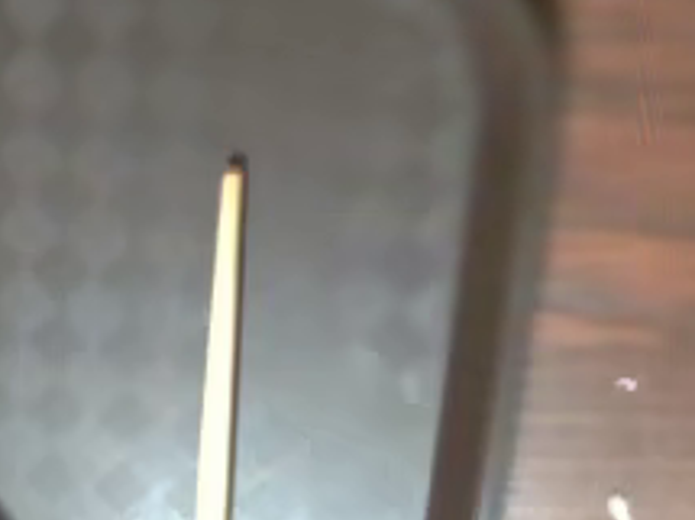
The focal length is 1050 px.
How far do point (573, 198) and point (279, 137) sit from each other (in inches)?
2.58

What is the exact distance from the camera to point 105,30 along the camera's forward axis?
23.6 cm

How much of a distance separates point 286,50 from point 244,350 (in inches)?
2.73

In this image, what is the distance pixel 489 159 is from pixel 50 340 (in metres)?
0.11

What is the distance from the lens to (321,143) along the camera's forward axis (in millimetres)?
237

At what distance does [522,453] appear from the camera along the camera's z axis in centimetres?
24.5

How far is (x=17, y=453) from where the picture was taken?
255 millimetres

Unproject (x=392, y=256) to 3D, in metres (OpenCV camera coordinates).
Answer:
(0.009, 0.000, 0.239)

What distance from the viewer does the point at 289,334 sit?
0.24 metres

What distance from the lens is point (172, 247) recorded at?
0.24 m

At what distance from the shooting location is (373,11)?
231 mm

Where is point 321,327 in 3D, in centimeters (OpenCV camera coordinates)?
(-0.7, 1.6, 24.4)

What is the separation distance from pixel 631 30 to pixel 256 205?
3.44 inches

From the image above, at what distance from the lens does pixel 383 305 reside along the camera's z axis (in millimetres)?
241

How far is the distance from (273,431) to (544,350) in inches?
2.56

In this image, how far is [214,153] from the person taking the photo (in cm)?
23.9

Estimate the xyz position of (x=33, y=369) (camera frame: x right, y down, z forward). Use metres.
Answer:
(-0.078, 0.027, 0.251)

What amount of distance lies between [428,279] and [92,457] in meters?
0.09
